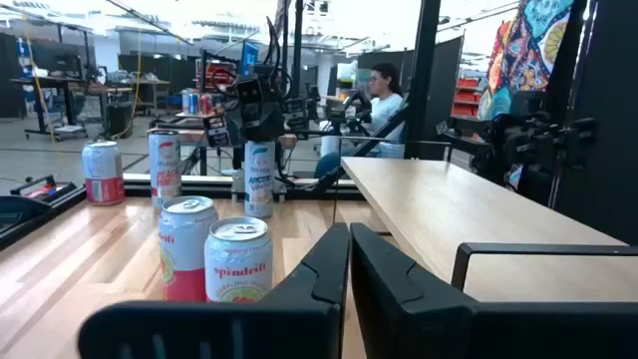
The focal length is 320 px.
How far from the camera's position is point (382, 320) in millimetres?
69

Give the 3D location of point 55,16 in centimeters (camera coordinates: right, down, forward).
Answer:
(-360.3, -225.2, 433.3)

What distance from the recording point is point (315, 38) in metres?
3.909

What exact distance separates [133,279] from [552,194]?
104.83 inches

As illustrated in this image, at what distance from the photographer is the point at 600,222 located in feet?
6.474

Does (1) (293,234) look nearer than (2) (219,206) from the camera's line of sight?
Yes

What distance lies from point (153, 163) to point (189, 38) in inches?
169.51

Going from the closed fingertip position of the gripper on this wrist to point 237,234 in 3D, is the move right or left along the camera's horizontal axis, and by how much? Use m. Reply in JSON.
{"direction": "left", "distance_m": 0.089}

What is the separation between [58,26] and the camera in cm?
433.7

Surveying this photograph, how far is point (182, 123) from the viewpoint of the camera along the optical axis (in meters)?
1.951

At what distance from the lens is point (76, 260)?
1.502 ft

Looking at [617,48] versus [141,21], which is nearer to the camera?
[617,48]

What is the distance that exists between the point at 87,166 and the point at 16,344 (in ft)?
1.327

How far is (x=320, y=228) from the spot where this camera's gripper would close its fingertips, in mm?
521

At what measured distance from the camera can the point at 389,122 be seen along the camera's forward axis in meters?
0.779

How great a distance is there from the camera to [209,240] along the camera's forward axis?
0.991 ft

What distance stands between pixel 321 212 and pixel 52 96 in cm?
573.8

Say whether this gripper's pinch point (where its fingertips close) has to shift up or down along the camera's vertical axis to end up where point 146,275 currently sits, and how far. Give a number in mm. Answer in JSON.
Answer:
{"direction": "down", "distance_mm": 108}

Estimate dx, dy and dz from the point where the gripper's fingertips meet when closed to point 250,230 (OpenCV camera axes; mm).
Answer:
(-78, 27, 203)

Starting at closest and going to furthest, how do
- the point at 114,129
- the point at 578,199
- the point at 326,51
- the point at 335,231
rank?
the point at 335,231
the point at 578,199
the point at 326,51
the point at 114,129

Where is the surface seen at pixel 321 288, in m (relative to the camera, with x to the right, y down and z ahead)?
(0.000, 0.020, 0.062)

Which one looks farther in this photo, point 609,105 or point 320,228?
point 609,105

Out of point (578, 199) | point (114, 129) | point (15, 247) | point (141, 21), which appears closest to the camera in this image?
point (15, 247)

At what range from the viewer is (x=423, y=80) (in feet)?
2.432

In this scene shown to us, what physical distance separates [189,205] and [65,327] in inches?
7.02

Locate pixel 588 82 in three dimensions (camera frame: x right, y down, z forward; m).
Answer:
(1.650, -0.620, 1.971)

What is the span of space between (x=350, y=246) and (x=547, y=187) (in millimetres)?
2755
